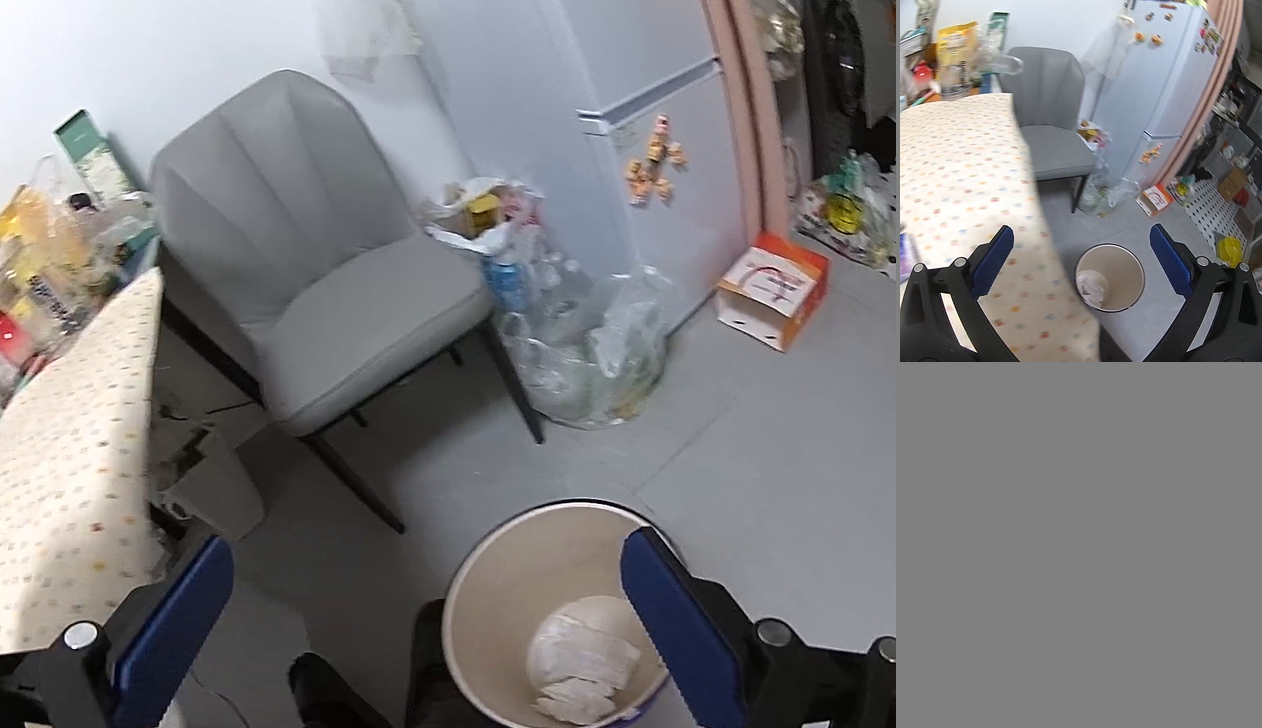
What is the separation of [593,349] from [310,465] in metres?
0.820

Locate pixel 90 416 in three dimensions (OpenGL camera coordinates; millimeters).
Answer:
(-319, -42, -350)

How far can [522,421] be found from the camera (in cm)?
111.8

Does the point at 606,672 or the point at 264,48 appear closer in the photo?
the point at 606,672

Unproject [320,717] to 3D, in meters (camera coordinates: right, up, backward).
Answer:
(-0.215, -0.611, -0.665)

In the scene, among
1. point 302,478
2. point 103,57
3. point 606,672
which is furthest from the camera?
point 302,478

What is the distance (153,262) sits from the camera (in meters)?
0.713

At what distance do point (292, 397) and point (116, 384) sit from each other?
1.334ft

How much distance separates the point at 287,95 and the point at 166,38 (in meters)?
0.341

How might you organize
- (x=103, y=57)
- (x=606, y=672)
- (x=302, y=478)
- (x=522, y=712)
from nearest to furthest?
(x=522, y=712) → (x=606, y=672) → (x=103, y=57) → (x=302, y=478)

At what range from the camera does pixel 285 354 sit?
2.888ft

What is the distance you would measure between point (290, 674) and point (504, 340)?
78.8 centimetres

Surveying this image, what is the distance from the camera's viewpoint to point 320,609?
96.2 cm

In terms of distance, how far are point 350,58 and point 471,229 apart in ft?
1.692

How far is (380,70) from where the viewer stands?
1.039m

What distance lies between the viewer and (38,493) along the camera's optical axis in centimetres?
30.2

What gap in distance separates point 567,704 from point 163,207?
1.107 metres

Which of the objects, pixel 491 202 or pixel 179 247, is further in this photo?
pixel 491 202

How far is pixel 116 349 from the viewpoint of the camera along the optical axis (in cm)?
44.7

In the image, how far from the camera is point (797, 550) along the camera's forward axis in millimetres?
654

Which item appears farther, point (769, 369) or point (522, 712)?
point (769, 369)

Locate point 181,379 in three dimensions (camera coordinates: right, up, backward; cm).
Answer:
(-73.2, -3.4, -120.8)

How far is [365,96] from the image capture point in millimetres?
1064
